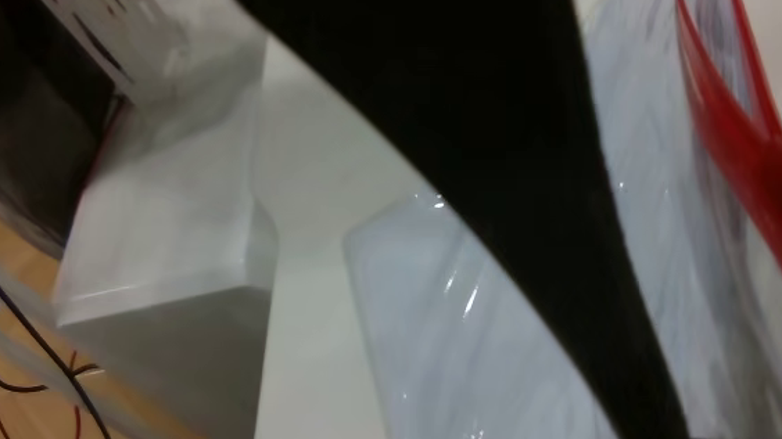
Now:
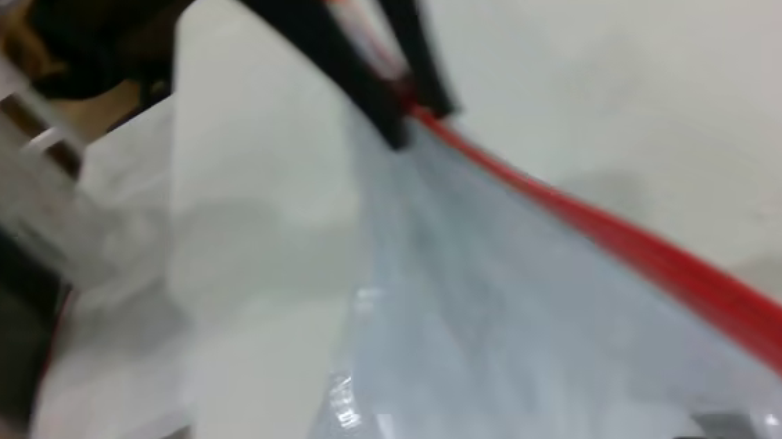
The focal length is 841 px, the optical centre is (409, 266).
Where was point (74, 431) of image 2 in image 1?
[108, 259]
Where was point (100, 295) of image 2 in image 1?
[155, 114]
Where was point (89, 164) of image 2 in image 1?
out of view
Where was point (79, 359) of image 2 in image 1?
[123, 181]
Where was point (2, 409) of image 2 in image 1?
[35, 216]
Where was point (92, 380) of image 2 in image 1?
[133, 208]
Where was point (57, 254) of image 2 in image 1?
[114, 60]
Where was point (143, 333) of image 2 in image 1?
[194, 170]
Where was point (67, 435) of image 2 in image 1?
[100, 261]
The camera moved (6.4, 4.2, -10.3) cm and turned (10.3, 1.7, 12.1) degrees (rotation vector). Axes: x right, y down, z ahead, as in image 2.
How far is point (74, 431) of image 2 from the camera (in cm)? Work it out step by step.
Same point in image 1: (108, 259)
Lens distortion: small
Corrected for the turn = (108, 259) rotated by (-10.3, -1.7, -12.1) degrees = (94, 480)
Shift in y = 480 − 431 = 49 px
Pixels from centre = 480 − 266 = 214 px
Depth = (focal length × move down − pixels from centre × move ahead) / shift = (841 × 4.2 − 214 × (-10.3)) / 49 = (3532.2 − (-2204.2)) / 49 = 5736.4 / 49 = 117.1 cm
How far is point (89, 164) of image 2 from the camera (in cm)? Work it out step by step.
Same point in image 1: out of view, so can't triangulate
Depth ≈ 168.5 cm
